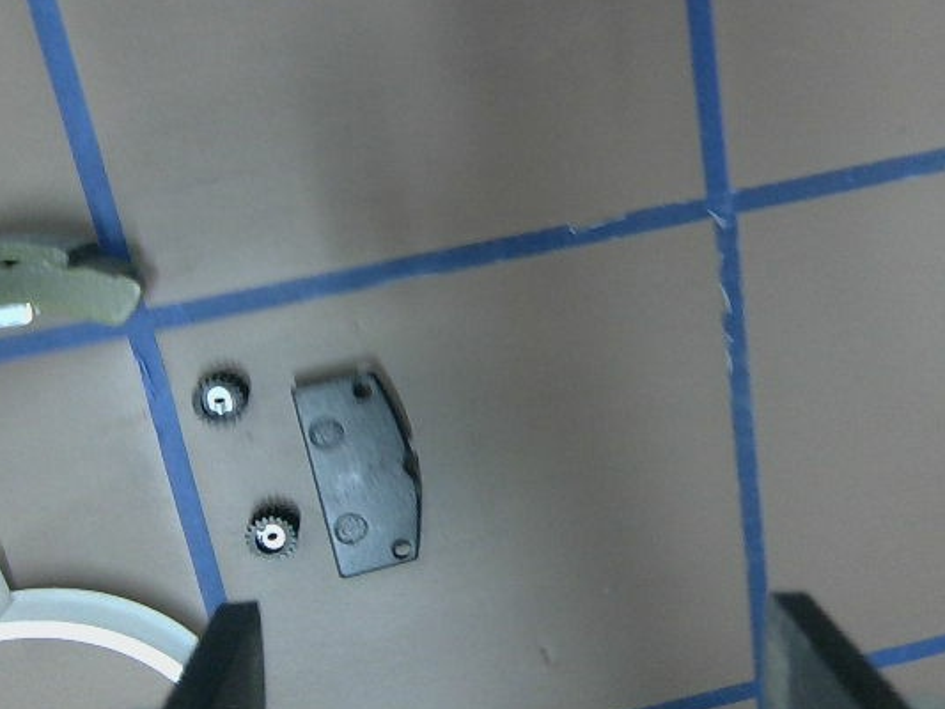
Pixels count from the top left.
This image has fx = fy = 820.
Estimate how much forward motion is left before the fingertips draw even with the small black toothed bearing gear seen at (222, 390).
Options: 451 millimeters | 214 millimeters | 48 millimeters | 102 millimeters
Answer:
214 millimeters
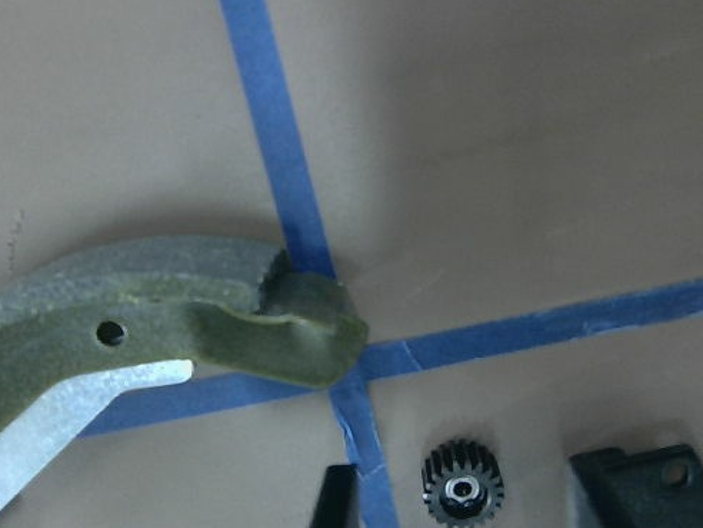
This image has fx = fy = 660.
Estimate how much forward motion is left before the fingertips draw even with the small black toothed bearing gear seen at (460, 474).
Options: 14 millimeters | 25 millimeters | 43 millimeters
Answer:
25 millimeters
